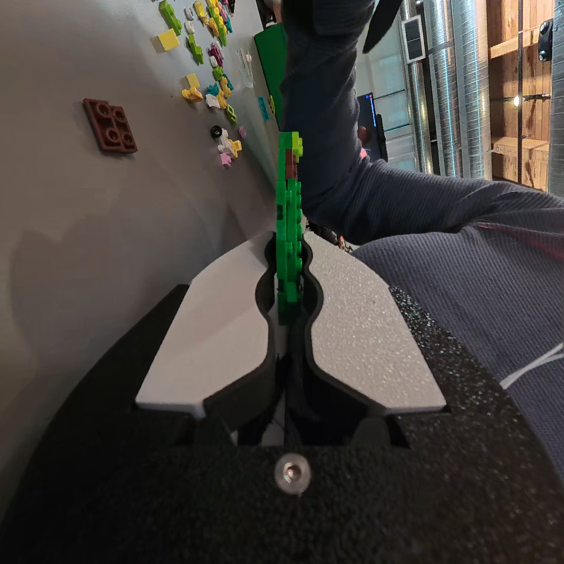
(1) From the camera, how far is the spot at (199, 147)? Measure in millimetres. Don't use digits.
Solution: One hundred eighty-three millimetres
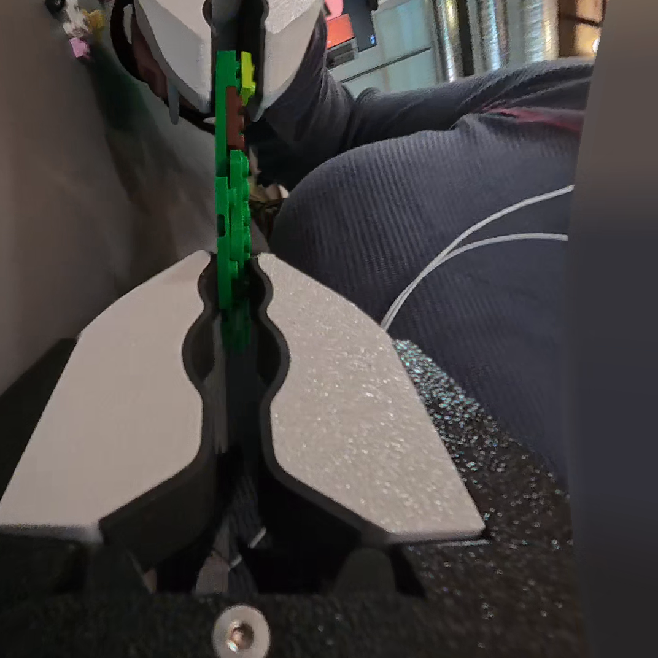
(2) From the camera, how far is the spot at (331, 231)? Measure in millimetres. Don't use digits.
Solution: Two hundred ninety-two millimetres
